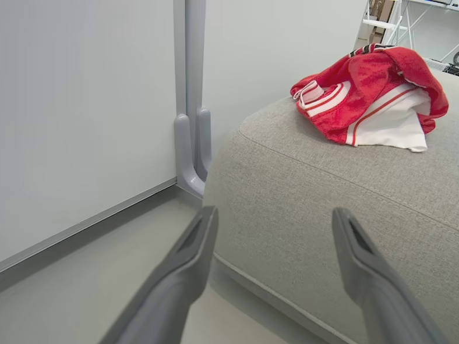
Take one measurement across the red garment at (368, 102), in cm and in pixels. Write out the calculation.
Real size ~ 12.2 cm
Opposite edges: (366, 143), (372, 44)
Apparent size = sqrt((372 - 366)**2 + (143 - 44)**2) = 99 px
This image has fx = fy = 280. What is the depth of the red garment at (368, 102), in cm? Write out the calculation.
Depth = focal length * real size / apparent size = 280 * 12.2 / 99 = 34.5 cm
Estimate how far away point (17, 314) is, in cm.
45.8
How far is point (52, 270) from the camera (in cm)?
53.4
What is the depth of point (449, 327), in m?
0.304
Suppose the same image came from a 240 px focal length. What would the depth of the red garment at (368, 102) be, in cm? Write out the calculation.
Depth = focal length * real size / apparent size = 240 * 12.2 / 99 = 29.6 cm
